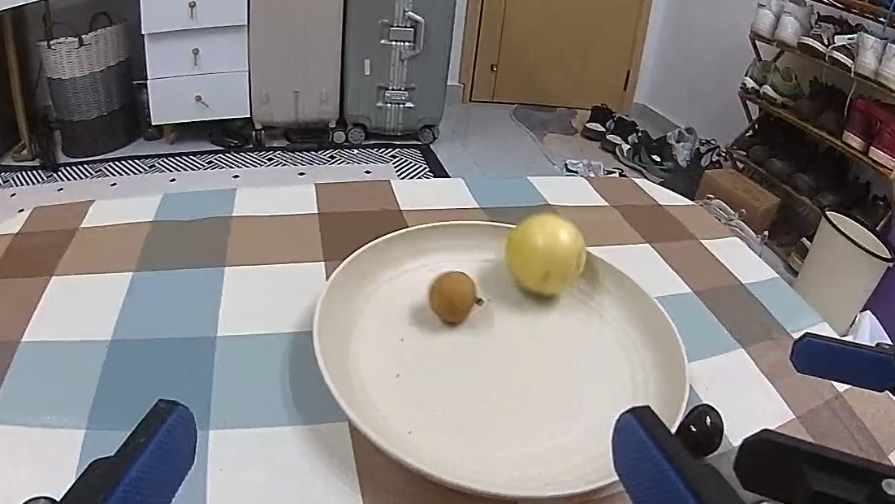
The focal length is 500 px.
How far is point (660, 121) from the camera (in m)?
2.248
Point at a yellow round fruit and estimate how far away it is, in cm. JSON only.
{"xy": [546, 254], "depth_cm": 28.5}
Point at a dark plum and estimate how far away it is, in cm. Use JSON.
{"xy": [702, 428], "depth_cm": 20.5}
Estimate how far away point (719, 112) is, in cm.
187.2
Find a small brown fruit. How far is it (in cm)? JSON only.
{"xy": [453, 297], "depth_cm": 27.3}
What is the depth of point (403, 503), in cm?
19.3
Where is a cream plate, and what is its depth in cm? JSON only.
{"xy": [497, 401], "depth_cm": 24.0}
